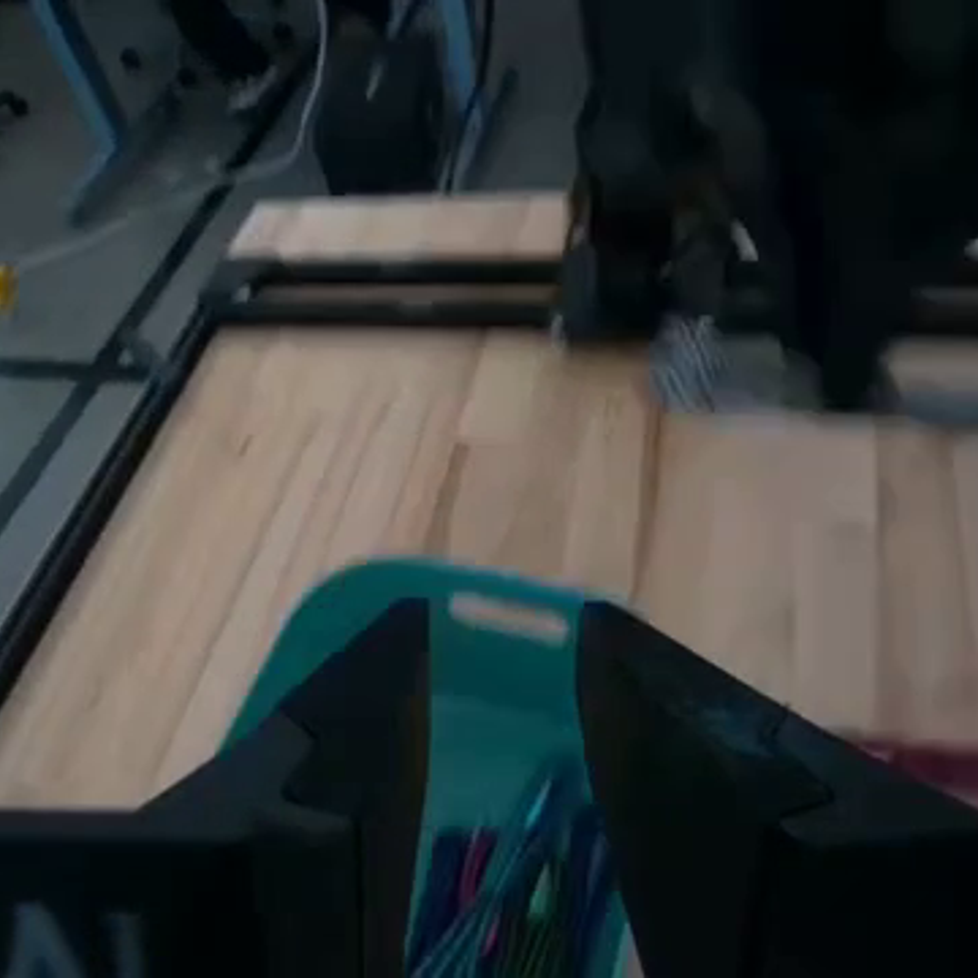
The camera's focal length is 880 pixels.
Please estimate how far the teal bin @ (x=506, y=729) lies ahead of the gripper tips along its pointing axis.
324 millimeters along the approach axis.

